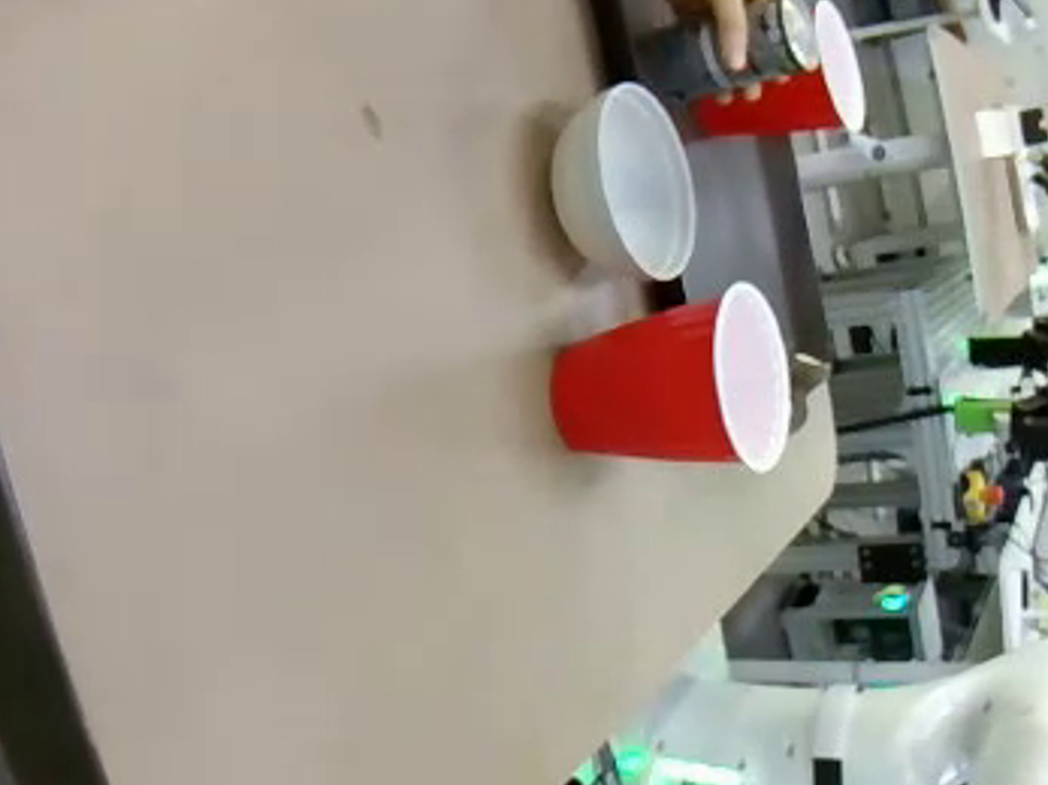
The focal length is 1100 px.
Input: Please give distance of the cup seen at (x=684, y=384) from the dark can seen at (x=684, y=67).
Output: 264 mm.
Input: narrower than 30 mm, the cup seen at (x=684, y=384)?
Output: No.
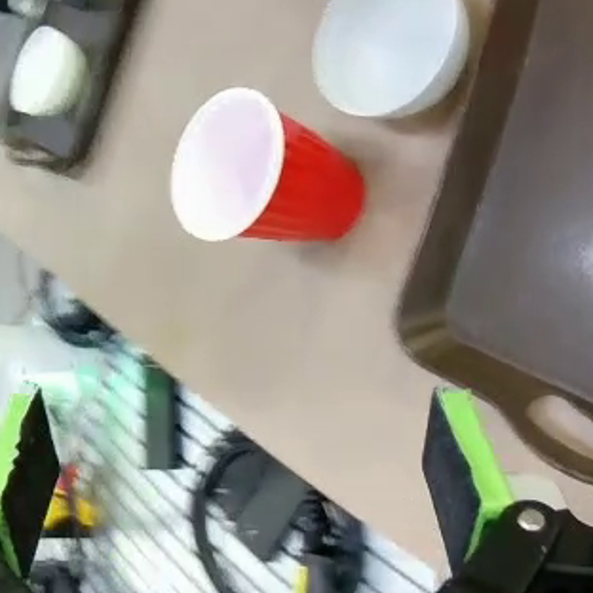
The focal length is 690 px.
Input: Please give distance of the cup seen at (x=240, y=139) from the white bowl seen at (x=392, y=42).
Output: 136 mm.
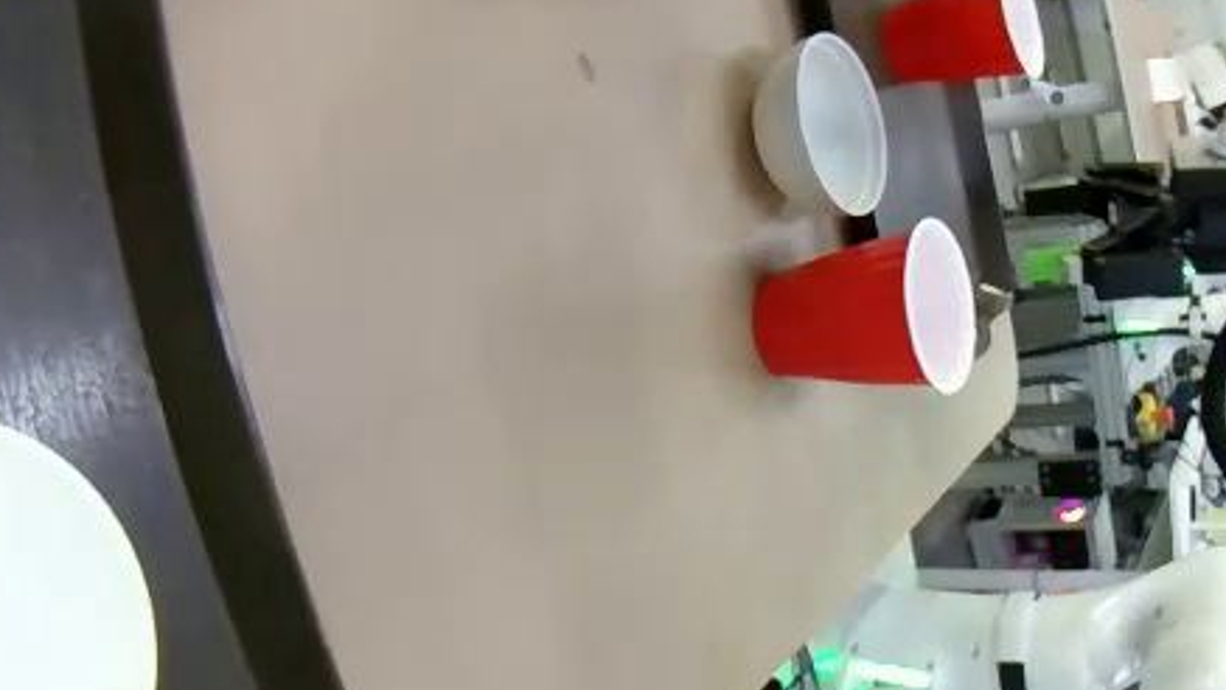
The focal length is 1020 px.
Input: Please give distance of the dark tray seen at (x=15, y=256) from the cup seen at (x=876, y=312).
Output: 409 mm.
